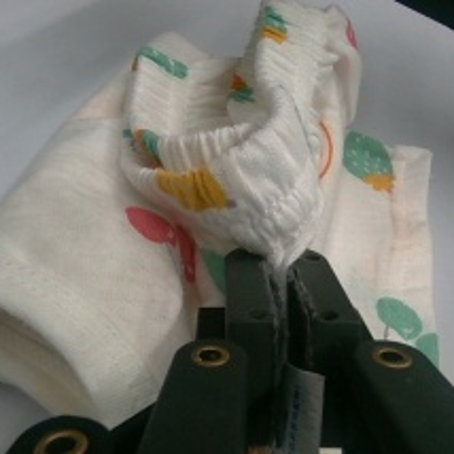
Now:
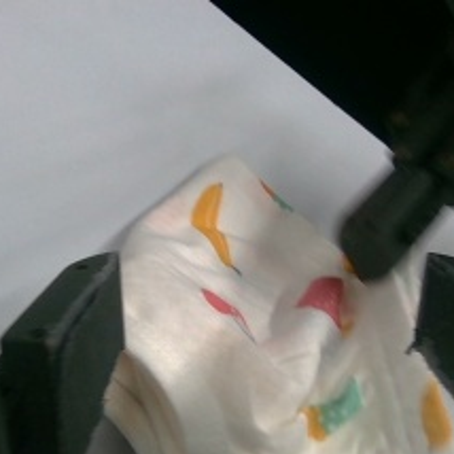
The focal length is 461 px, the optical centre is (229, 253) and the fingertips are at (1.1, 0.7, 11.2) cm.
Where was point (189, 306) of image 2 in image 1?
[105, 235]
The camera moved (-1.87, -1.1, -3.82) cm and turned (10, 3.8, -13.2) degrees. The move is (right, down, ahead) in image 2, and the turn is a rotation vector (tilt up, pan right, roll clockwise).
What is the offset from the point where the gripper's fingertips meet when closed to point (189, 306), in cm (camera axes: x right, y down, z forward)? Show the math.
Same point in image 1: (105, 235)
Lens distortion: small
Corrected for the turn = (105, 235) rotated by (-10, -3.8, 13.2) degrees = (70, 283)
Disparity in x = 70 - 189 = -119 px
Pixels from centre = 70 - 229 = -159 px
Depth = (focal length · move right - pixels from centre · move ahead) / disparity = (461 · (-1.87) - (-159) · (-3.82)) / (-119) = (-862.07 - 607.38) / (-119) = -1469.45 / (-119) = 12.3 cm
Right of the camera = (x - centre x) · depth / focal length = (189 - 229) · 12.3 / 461 = -1.1 cm
Down from the camera = (y - centre y) · depth / focal length = (306 - 253) · 12.3 / 461 = 1.4 cm
From the fingertips = (right, down, depth) - fingertips = (-1.1, 1.4, 12.3) - (1.1, 0.7, 11.2) = (-2.2, 0.7, 1.1) cm
Between the fingers? maybe
